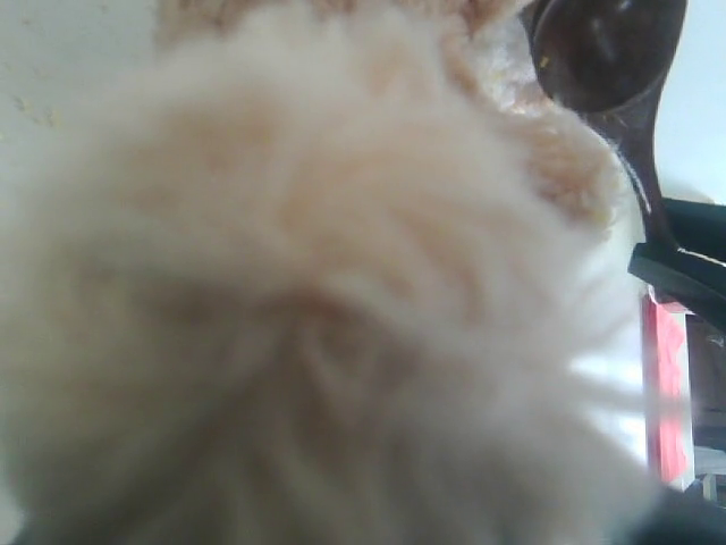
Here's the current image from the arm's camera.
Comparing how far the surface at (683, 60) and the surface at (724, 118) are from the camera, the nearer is the surface at (683, 60).
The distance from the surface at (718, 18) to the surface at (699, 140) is 34.2 centimeters.
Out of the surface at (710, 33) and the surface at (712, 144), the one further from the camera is the surface at (712, 144).
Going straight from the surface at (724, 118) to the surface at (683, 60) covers 20.8 centimeters.
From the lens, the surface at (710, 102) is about 86.7 centimeters away.
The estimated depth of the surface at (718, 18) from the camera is 68.7 centimeters.
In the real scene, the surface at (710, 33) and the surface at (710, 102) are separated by 18.8 centimeters, point to point.
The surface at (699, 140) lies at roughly 97.9 centimeters from the camera.
